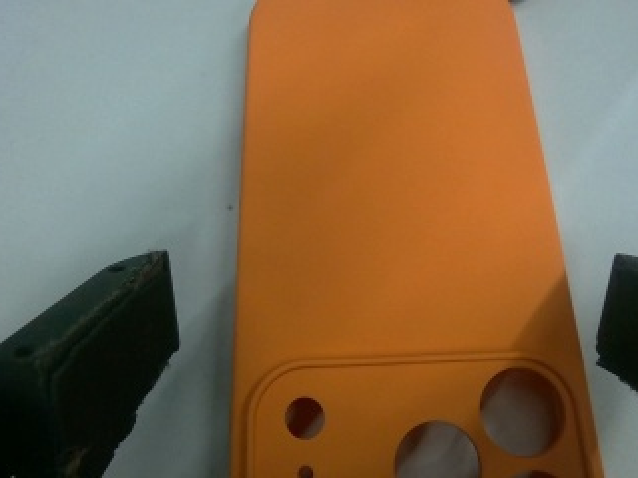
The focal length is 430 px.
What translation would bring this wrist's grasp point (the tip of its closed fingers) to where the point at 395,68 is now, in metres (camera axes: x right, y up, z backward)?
(0.003, 0.053, -0.002)

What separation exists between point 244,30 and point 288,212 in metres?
0.069

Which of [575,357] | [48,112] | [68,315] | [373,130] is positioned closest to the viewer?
[68,315]

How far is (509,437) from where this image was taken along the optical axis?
0.092 metres

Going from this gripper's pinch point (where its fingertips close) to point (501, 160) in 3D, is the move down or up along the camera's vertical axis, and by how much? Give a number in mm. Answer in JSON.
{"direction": "up", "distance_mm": 27}

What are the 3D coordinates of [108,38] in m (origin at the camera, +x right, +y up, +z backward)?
(-0.065, 0.062, -0.139)

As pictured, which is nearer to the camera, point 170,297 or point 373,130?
point 170,297

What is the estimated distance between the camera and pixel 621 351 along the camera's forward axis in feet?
0.252

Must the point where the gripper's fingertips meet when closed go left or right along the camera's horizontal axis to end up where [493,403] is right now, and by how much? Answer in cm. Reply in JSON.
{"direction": "right", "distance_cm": 2.1}

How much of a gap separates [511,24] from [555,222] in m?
0.059

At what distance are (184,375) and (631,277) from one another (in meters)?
0.098

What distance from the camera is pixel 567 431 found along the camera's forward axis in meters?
0.084

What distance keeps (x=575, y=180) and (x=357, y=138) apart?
0.062 m

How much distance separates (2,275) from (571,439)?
14.2 cm

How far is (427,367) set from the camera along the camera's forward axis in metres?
0.090

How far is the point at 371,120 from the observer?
110 millimetres

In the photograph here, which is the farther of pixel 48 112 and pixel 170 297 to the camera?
pixel 48 112

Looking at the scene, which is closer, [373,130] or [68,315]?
[68,315]

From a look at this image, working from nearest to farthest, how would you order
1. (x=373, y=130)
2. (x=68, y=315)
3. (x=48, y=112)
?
(x=68, y=315)
(x=373, y=130)
(x=48, y=112)

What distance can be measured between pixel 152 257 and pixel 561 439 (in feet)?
0.289

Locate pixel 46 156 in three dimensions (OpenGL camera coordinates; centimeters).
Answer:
(-7.7, 2.4, -12.8)

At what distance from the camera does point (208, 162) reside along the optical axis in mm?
124

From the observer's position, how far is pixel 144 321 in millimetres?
77

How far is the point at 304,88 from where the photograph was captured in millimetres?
114

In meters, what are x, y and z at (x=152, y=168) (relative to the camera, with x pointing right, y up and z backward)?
(-0.046, 0.020, -0.125)

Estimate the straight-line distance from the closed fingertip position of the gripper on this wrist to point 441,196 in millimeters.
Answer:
24

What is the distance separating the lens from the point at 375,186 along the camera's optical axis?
10.5cm
